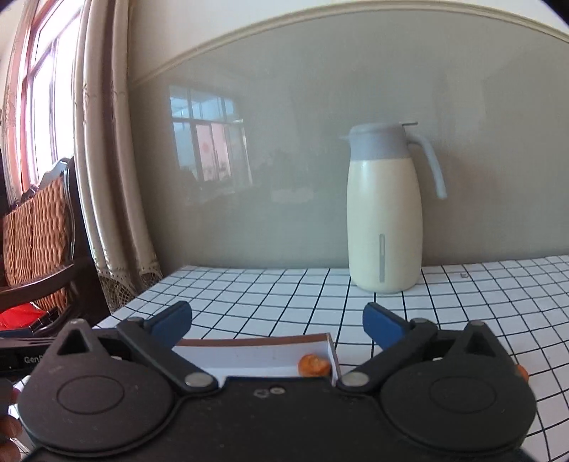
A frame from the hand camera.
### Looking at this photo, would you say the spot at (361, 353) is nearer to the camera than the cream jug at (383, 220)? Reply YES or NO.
YES

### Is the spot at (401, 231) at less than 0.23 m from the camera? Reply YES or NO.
NO

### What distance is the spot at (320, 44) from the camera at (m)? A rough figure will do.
0.43 m

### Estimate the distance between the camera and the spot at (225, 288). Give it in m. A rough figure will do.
0.52 m

